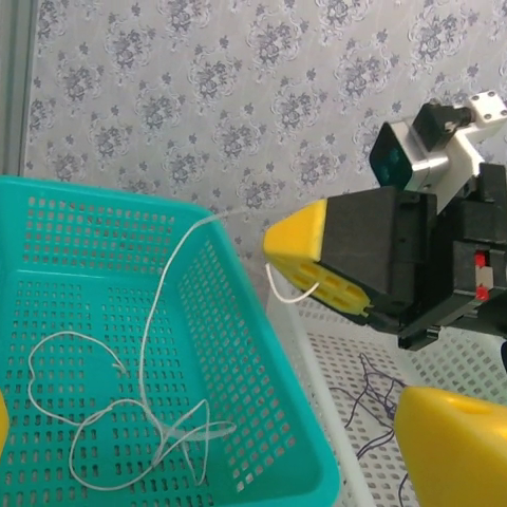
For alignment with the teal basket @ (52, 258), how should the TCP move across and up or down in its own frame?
Left: 6.7 in, down: 5.5 in.
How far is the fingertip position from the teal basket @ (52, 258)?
About 16.5 in.
